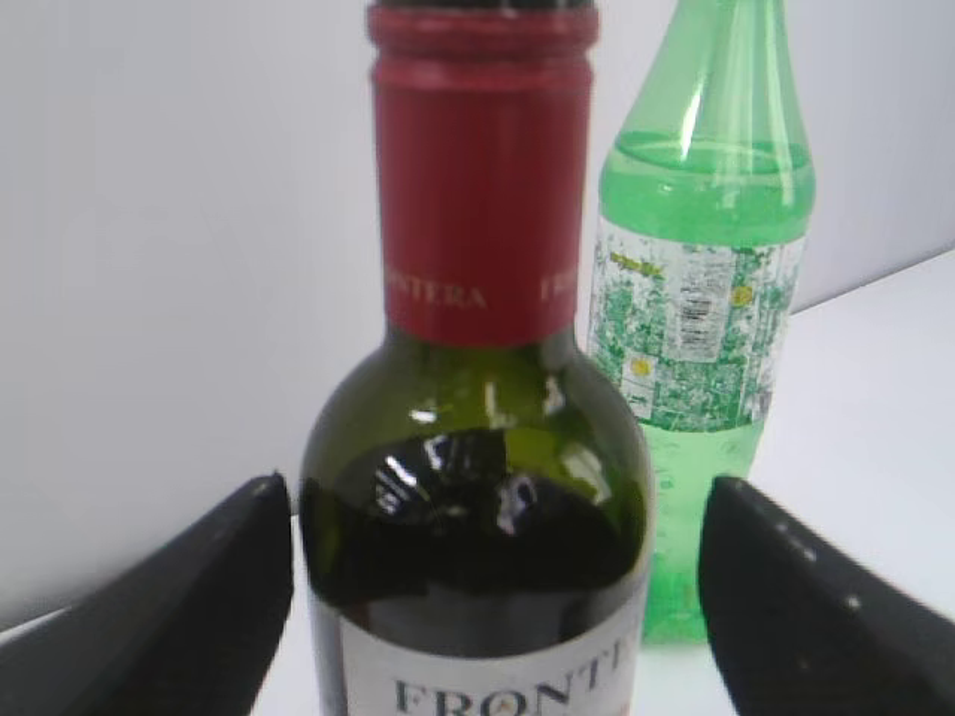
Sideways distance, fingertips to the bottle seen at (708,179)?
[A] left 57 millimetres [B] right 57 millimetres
B
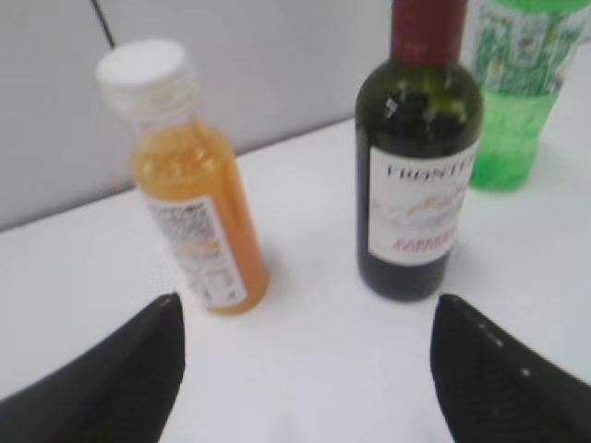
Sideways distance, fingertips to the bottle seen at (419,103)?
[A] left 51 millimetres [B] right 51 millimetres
B
